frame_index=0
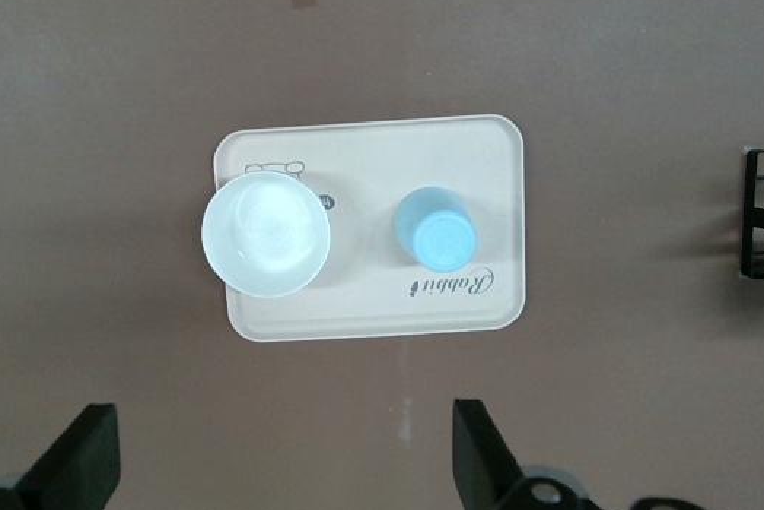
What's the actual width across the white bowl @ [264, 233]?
About 12.0 cm

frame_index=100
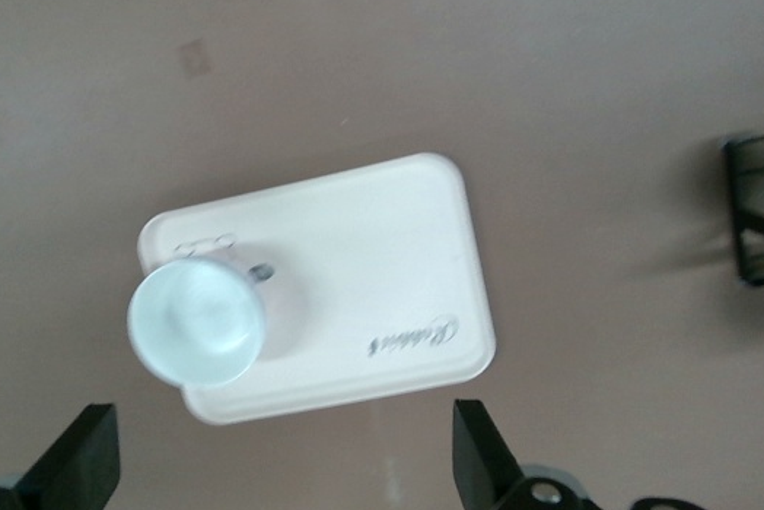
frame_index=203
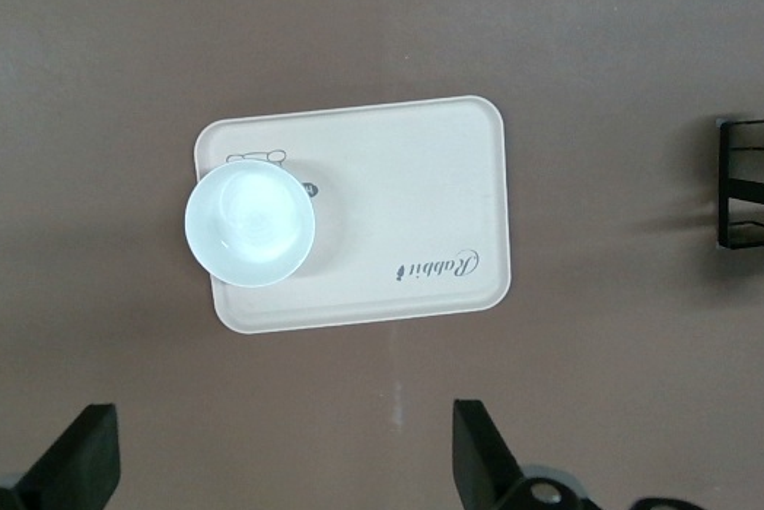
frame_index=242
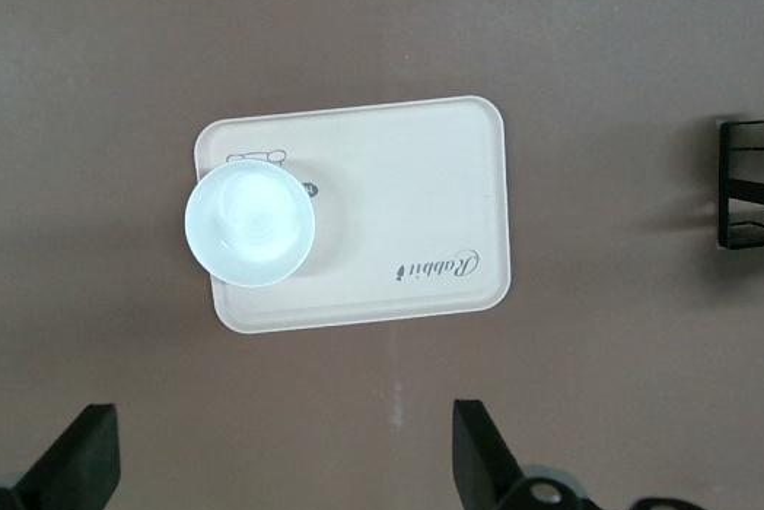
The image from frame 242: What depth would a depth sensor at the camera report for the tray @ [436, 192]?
About 57.3 cm

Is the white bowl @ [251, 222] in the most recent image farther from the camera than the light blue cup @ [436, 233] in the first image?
Yes

